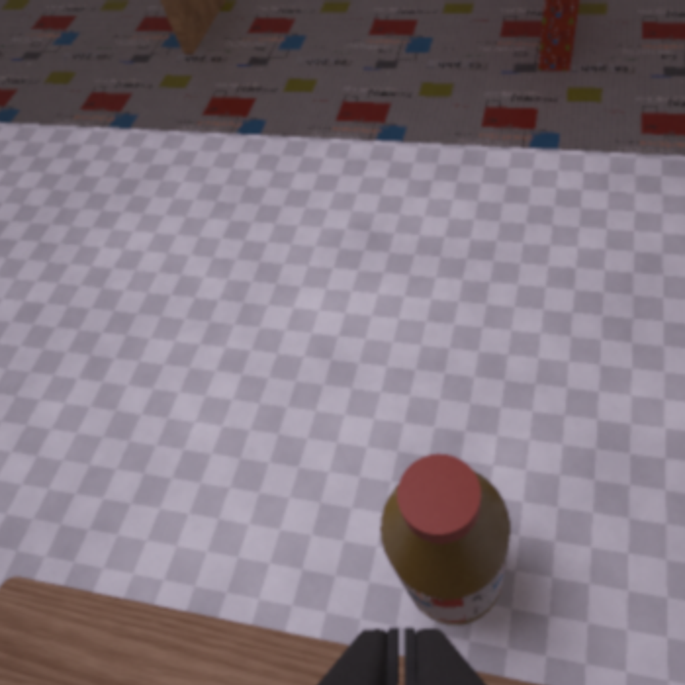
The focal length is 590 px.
Give the lateral move that would center the gripper on the spot at pixel (537, 527). Answer in cm. A rough figure will do. -> right: 8
What is the projected distance from the fingertips to the bottle along the approach direction? Answer in cm. A rough figure will do. Leave out the unit. -> 10
how far is the spot at pixel (349, 433) in front of gripper along the direction its pointing
Answer in cm. A rough figure will do. Leave out the unit. -> 26
hand lined up w/ the bottle to within 5 centimeters? True or false? -> true
how far ahead along the gripper direction is the spot at pixel (537, 527)
Answer in cm. A rough figure will do. Leave out the unit. -> 21
Would you say the spot at pixel (349, 433) is left or right of the gripper? -> left
